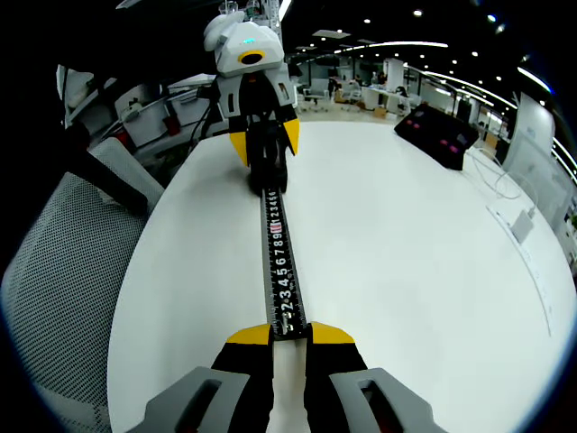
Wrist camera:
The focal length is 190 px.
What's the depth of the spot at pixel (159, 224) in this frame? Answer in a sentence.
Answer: From the lens, the spot at pixel (159, 224) is about 22.4 cm away.
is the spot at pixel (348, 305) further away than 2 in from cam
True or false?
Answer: true
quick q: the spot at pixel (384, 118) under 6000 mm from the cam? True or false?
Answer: true
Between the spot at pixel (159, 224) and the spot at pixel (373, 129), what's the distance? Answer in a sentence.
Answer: The 3D distance between the spot at pixel (159, 224) and the spot at pixel (373, 129) comes to 52.8 cm.
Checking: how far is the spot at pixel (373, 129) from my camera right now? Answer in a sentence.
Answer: The z-distance from the camera to the spot at pixel (373, 129) is 42.8 cm.
